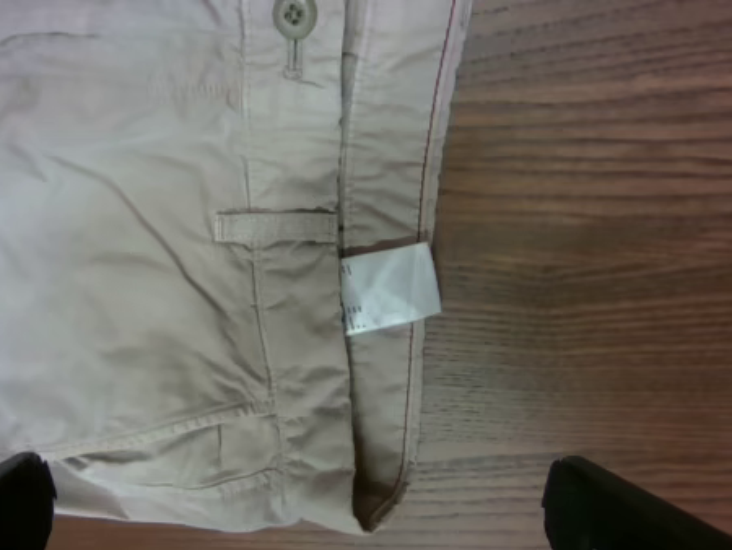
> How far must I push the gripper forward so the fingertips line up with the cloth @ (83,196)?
about 19 centimeters
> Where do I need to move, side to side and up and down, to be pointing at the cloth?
left: 11 centimeters and up: 0 centimeters
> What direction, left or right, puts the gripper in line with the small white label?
right
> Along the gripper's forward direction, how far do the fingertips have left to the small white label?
about 15 centimeters
